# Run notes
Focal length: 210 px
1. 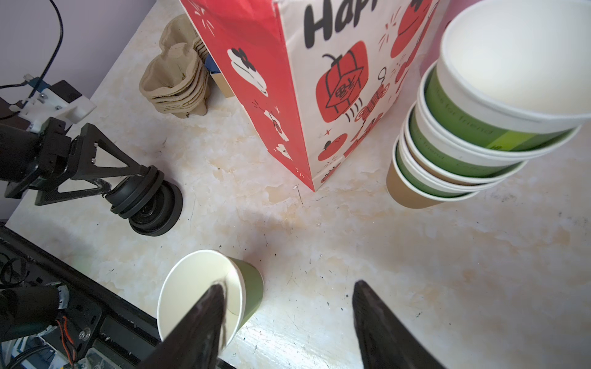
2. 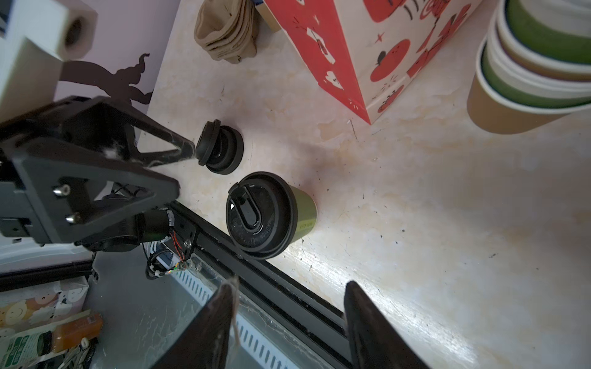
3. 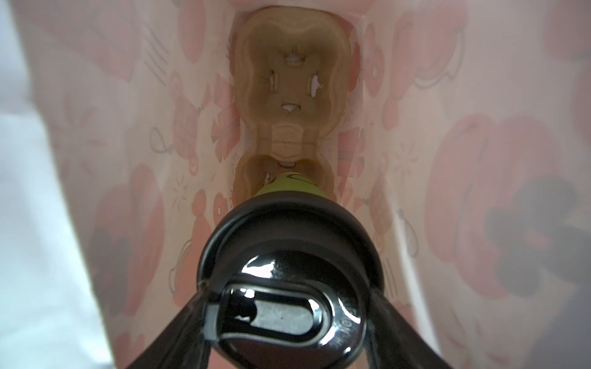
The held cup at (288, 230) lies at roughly 7.9 centimetres from the camera.
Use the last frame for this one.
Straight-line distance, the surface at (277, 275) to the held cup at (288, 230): 1.6 centimetres.
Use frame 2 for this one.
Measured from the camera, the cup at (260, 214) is 20.8 centimetres away.
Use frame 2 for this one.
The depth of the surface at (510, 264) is 20.5 centimetres.
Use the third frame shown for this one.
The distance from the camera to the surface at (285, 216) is 8.5 centimetres.
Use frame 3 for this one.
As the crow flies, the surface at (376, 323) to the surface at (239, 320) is 4.9 centimetres.
